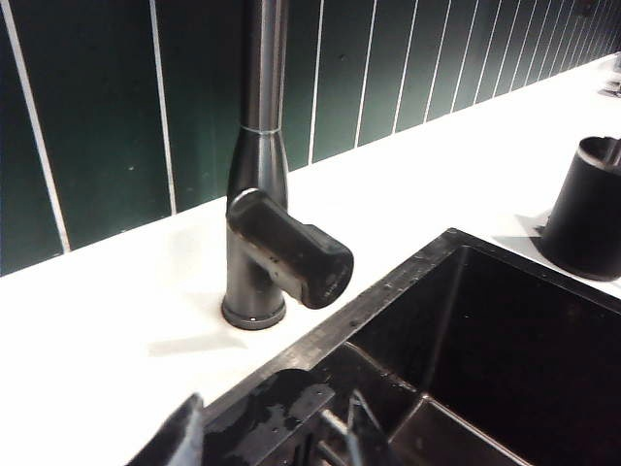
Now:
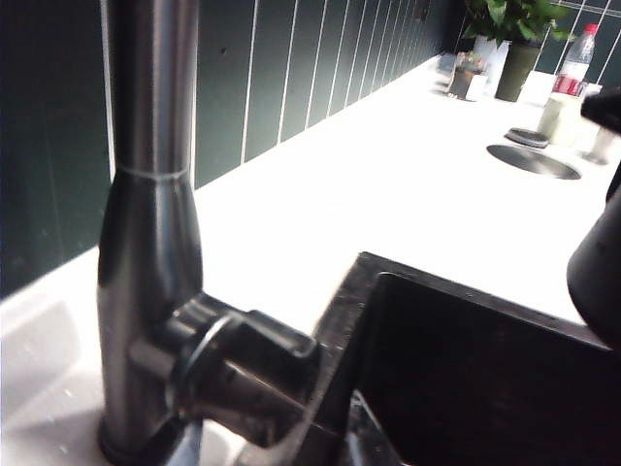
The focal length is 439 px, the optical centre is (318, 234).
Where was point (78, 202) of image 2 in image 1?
[228, 158]
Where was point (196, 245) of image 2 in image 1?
[283, 179]
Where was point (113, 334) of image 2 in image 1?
[232, 230]
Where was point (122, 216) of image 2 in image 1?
[241, 155]
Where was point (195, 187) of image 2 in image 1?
[312, 161]
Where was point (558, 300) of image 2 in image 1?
out of view
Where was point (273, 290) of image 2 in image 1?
[363, 246]
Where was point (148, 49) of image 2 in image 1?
[258, 58]
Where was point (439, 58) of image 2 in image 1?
[618, 56]
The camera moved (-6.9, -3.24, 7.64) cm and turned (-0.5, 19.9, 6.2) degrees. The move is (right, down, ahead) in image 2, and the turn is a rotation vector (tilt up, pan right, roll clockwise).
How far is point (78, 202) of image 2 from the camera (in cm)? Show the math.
Same point in image 1: (228, 158)
Lens distortion: small
Without the rotation = (228, 158) rotated by (0.5, -19.9, -6.2) degrees = (39, 163)
Shift in x = 39 - 78 = -39 px
Pixels from centre = 39 - 318 = -279 px
Depth = (focal length * move right - pixels from centre * move ahead) / shift = (439 * (-6.9) - (-279) * 7.64) / (-39) = (-3029.1 - (-2131.56)) / (-39) = -897.54 / (-39) = 23.0 cm
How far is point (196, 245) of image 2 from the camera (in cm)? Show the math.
Same point in image 1: (283, 179)
Lens distortion: small
Without the rotation = (283, 179) rotated by (0.5, -19.9, -6.2) degrees = (112, 183)
Shift in x = 112 - 196 = -84 px
Pixels from centre = 112 - 318 = -206 px
Depth = (focal length * move right - pixels from centre * move ahead) / shift = (439 * (-6.9) - (-206) * 7.64) / (-84) = (-3029.1 - (-1573.84)) / (-84) = -1455.26 / (-84) = 17.3 cm
